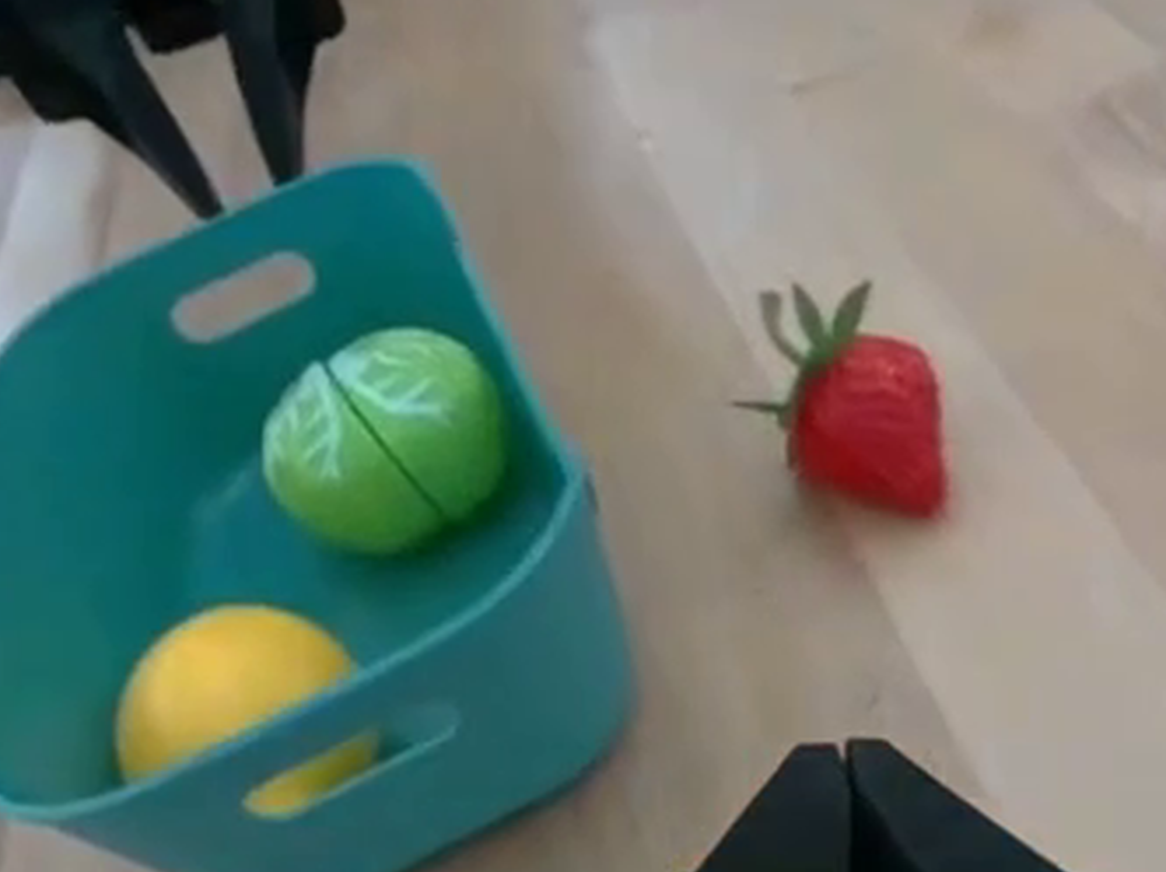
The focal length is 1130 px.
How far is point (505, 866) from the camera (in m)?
0.201
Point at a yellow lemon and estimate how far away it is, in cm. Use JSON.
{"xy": [243, 660], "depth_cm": 19.1}
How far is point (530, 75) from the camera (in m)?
0.400
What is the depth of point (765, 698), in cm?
21.0
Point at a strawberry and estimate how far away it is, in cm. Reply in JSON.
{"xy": [856, 414], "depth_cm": 21.5}
